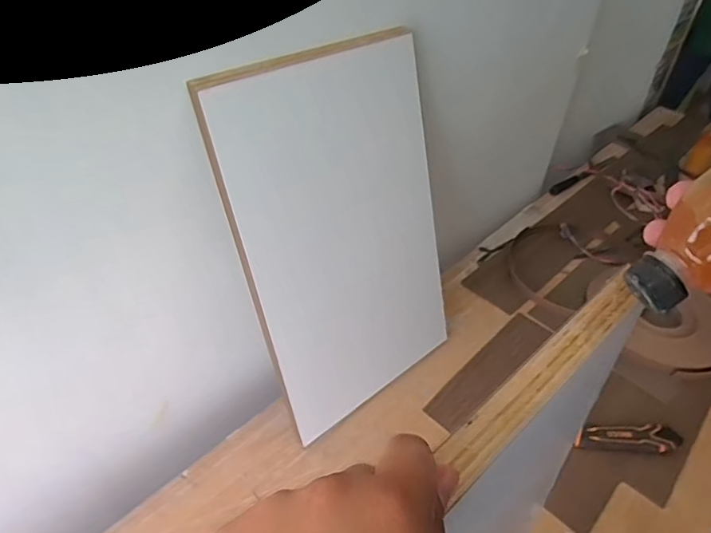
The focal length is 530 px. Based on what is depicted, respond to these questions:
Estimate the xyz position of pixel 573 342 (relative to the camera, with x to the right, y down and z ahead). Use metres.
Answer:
(0.123, 0.043, 0.296)

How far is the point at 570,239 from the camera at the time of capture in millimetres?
1193

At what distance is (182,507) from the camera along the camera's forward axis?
0.73 m

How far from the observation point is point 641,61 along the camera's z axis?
157.0 centimetres

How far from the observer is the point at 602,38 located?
1380 mm

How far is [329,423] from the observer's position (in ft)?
2.68

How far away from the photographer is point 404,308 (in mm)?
876

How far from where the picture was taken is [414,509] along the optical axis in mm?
176

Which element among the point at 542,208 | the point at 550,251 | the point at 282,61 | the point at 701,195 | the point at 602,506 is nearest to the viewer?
the point at 701,195

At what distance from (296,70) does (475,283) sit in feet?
2.03

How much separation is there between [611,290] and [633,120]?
1.73 metres

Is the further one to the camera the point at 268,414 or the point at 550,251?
the point at 550,251

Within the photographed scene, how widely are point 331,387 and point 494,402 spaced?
1.865 feet

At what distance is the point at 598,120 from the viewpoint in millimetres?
1554

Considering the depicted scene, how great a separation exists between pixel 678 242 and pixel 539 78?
3.761 feet

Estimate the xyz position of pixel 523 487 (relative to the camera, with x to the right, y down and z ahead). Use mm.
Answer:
(242, 317, 756)

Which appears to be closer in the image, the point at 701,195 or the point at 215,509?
the point at 701,195

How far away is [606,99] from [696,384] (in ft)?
3.07

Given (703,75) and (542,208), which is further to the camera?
(703,75)

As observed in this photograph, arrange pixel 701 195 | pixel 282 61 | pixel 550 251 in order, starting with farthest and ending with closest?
pixel 550 251
pixel 282 61
pixel 701 195

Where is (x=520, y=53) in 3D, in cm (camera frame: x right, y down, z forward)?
(40.2, -51.7, 127.9)

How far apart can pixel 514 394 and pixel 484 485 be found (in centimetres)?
55.9

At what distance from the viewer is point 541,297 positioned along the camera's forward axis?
1.05 metres
